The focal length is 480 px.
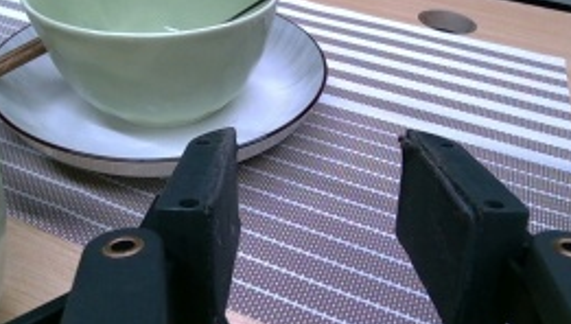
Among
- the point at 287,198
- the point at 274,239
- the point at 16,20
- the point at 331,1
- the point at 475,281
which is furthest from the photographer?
the point at 331,1

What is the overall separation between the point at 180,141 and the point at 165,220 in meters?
0.18

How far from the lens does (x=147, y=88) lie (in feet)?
0.68

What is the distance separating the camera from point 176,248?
0.07 metres

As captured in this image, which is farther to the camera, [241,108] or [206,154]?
[241,108]

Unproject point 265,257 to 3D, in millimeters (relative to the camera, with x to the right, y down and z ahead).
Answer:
(-8, 40, 201)

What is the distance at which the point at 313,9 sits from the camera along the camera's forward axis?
1.329ft

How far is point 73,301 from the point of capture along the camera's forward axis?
0.190ft

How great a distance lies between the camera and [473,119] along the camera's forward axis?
292 mm

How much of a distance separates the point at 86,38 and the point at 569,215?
236 millimetres

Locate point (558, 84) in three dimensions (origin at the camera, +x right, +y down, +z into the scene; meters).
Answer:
(0.193, -0.055, 0.334)

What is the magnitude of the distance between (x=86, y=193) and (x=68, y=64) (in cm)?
5.9

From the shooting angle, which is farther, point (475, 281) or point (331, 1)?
point (331, 1)

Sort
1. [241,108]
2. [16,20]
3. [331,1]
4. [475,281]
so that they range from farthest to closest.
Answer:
1. [331,1]
2. [16,20]
3. [241,108]
4. [475,281]

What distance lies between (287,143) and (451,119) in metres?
0.11

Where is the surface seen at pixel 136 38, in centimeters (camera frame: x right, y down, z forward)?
(-5.8, -4.9, 18.5)

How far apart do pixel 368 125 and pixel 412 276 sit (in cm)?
10.6

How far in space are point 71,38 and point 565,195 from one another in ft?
0.81

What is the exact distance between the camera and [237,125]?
10.12 inches

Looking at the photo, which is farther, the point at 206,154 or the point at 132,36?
the point at 132,36

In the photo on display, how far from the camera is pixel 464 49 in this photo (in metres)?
0.37

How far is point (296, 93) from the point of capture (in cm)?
26.8

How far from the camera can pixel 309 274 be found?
0.20 meters
